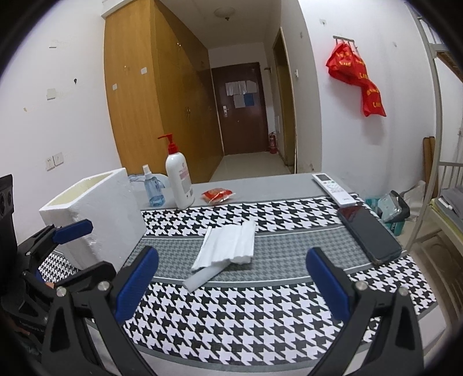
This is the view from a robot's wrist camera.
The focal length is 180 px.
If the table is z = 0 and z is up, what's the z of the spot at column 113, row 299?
approximately 6.3 inches
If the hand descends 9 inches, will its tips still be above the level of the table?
no
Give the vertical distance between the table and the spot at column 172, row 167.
approximately 4.7 inches
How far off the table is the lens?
approximately 8.7 inches
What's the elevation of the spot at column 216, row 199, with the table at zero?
approximately 0.7 inches
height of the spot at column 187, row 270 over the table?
approximately 0.0 inches
